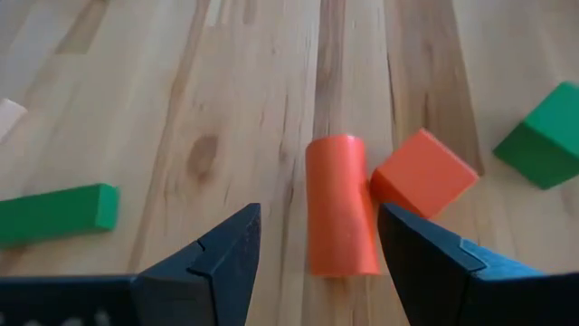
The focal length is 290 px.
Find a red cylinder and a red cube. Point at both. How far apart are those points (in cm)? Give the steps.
Red cylinder: pixel (341, 217), depth ≈ 12.1 cm
Red cube: pixel (422, 172), depth ≈ 12.2 cm
Gap across the image ≈ 3.9 cm
Depth gap = 12.2 − 12.1 = 0.1 cm
Total distance = √(gap across the image² + depth gap²) = √(3.9² + 0.1²) = 3.9 cm
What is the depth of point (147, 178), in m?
0.173
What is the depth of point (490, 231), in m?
0.135
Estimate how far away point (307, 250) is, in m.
0.144
